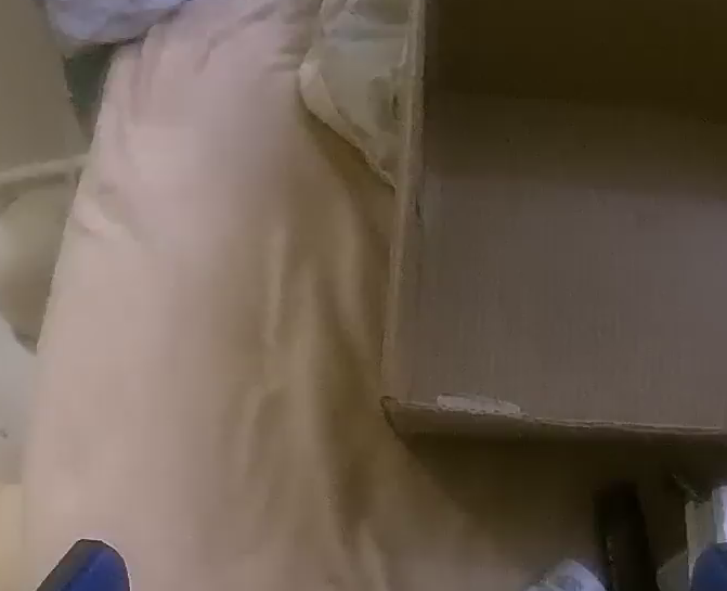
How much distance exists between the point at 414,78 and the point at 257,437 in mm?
159

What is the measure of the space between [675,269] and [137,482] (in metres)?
0.267

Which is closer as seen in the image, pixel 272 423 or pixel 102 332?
pixel 272 423

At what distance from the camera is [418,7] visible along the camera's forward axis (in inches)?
8.99

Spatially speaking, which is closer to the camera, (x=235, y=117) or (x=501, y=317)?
(x=501, y=317)

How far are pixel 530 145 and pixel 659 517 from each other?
0.188 meters

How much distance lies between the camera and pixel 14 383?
852 millimetres

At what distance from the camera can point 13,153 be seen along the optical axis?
2.839 ft

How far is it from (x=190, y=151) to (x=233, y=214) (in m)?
0.070

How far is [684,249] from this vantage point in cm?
30.0

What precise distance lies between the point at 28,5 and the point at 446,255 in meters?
0.652

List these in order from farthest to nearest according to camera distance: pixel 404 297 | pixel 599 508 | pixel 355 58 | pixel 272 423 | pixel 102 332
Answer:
pixel 355 58 → pixel 102 332 → pixel 272 423 → pixel 599 508 → pixel 404 297

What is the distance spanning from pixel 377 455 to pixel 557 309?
105 millimetres

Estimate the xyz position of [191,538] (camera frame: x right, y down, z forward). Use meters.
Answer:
(-0.071, 0.097, 0.253)

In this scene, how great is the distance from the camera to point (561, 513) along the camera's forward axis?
0.820ft

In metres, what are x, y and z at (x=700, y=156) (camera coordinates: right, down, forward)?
(0.175, -0.076, 0.316)

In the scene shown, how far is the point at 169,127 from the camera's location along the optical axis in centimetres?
41.7

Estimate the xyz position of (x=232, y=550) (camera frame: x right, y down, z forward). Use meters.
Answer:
(-0.053, 0.100, 0.248)

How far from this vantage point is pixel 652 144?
1.047 ft

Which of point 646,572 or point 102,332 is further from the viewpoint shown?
point 102,332

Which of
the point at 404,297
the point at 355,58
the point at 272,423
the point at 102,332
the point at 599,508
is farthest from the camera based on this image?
the point at 355,58

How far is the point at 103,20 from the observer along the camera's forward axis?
0.452 metres

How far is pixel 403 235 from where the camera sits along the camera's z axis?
20.4cm
